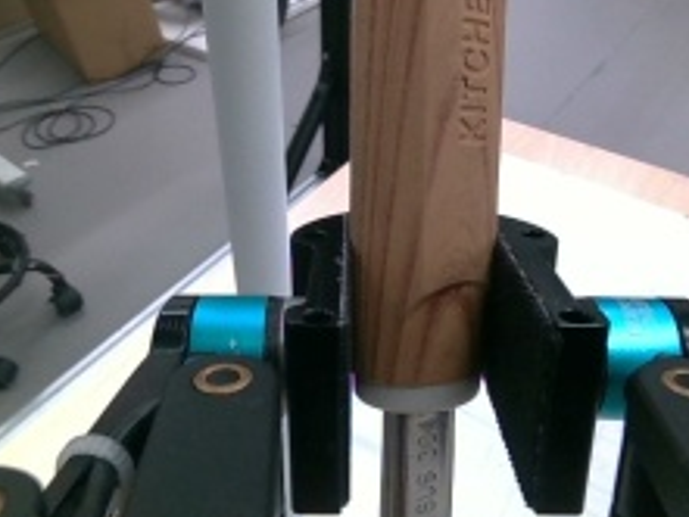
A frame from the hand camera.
In camera coordinates, the point at [104, 123] has a depth of 2.02 m.
Of the pair the point at [157, 4] and the point at [73, 154], the one farther out is the point at [157, 4].
In this image, the depth of the point at [409, 306] is roughly 0.09 m.
The distance between the camera and the point at [176, 213] comes out to 1.71 m.
Seen from the camera, the point at [60, 241] lies at a depth of 1.62 m.
